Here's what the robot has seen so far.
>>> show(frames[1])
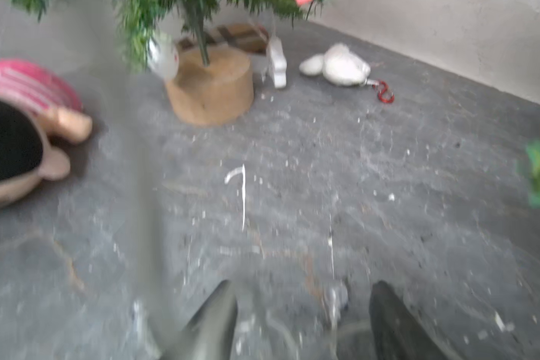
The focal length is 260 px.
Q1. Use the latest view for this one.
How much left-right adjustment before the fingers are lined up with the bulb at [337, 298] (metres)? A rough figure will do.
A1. 0.02 meters to the right

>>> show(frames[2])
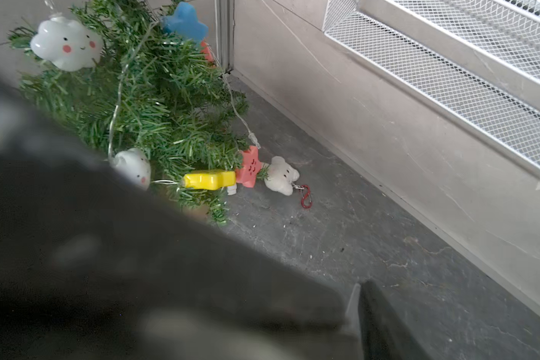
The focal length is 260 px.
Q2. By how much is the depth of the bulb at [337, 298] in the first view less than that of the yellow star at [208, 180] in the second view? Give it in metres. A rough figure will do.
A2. 0.10 meters

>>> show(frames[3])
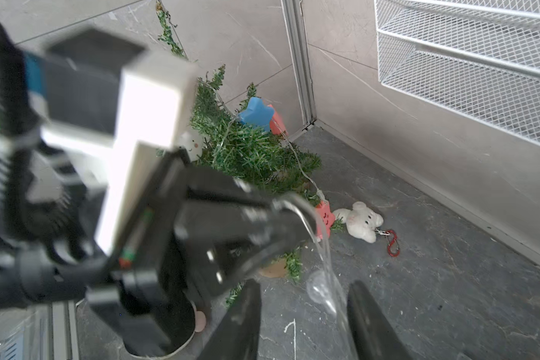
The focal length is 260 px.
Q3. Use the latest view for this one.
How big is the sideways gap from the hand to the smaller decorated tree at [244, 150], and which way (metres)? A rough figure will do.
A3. 0.08 meters to the left

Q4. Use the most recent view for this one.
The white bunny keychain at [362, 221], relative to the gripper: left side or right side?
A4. right

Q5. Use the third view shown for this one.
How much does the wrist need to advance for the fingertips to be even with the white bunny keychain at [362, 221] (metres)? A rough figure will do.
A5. 0.34 meters

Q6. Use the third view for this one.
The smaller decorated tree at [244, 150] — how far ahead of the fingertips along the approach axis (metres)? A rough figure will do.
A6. 0.22 meters

